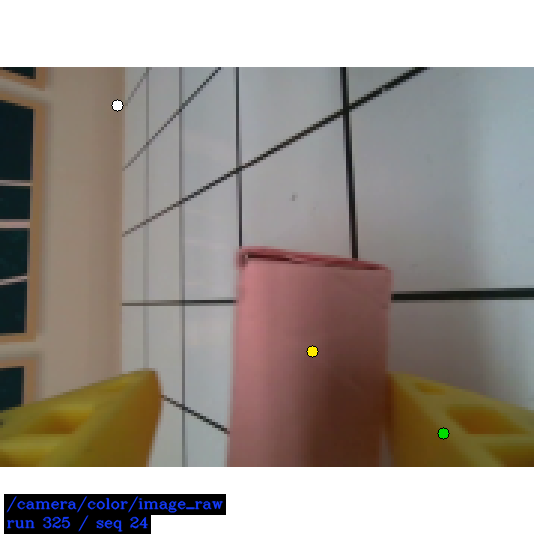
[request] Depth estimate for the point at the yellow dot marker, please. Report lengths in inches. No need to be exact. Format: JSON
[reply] {"result_in": 3}
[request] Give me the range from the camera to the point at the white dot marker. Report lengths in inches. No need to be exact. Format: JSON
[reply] {"result_in": 20}
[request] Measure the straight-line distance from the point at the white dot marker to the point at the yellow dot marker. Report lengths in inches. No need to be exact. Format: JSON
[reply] {"result_in": 22}
